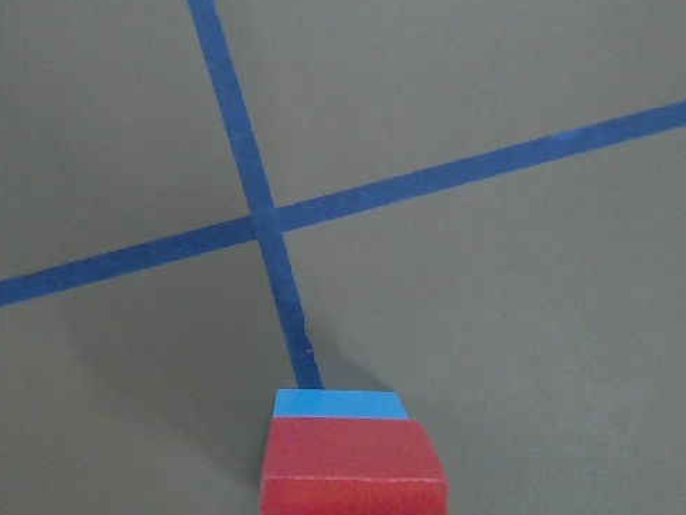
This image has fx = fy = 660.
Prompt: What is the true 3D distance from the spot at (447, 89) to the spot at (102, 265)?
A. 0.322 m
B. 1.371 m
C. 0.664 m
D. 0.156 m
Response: D

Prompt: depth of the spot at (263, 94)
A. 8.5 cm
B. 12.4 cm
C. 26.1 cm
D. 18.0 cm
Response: C

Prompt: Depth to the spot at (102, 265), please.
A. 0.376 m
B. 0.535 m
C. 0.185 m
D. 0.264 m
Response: D

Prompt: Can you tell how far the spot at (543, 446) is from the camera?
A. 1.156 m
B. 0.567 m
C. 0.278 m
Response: C

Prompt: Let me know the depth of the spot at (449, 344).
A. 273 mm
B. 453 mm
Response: A

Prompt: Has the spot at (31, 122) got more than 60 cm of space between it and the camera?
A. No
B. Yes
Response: A

